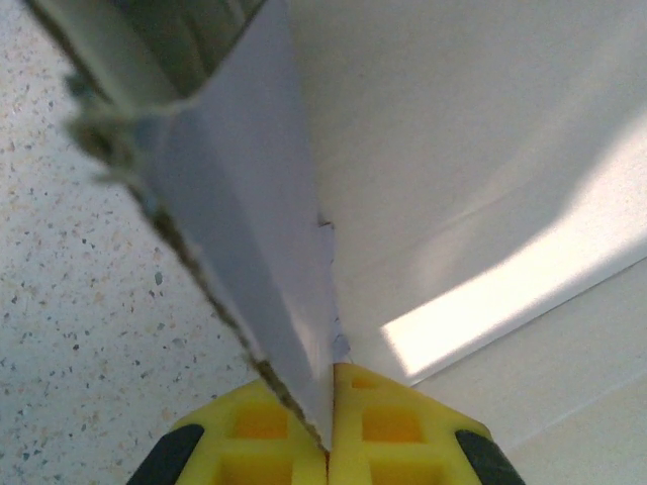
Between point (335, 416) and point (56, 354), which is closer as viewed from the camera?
point (335, 416)

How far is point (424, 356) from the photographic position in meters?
0.130

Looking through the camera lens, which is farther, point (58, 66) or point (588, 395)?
point (58, 66)

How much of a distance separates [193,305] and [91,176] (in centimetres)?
8.5

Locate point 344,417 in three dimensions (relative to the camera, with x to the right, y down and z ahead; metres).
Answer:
(0.004, 0.030, 0.067)

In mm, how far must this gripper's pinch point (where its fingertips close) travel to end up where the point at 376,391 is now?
21

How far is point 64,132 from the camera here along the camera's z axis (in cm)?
19.3

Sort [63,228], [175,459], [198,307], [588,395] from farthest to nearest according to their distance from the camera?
1. [63,228]
2. [198,307]
3. [588,395]
4. [175,459]

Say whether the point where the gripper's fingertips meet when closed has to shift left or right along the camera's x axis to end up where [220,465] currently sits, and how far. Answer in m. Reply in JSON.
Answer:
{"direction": "left", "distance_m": 0.016}

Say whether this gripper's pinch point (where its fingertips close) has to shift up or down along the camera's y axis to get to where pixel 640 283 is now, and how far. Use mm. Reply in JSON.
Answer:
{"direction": "up", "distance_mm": 20}

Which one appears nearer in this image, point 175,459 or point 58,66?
point 175,459

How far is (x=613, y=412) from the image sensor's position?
11.9 cm

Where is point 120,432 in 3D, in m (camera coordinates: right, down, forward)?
(-0.074, 0.070, 0.142)

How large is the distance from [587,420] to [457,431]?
86 mm

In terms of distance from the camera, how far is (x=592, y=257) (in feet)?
0.448

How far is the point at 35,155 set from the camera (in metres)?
0.191

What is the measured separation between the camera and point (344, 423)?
6.5 centimetres

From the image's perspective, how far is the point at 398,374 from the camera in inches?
5.12

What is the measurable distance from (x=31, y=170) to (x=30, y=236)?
0.036 m

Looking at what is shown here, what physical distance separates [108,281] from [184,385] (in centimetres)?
5.6

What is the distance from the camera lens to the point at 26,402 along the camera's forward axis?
0.492 ft

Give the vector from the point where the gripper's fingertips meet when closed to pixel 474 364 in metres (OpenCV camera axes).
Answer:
(0.049, 0.007, 0.037)

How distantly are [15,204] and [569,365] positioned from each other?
0.239m

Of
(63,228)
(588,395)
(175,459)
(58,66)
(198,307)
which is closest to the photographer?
(175,459)

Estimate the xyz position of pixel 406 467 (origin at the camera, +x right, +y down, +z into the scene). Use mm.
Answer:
(12, 34, 58)

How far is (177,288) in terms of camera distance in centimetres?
15.8

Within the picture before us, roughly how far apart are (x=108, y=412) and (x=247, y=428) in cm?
10.4
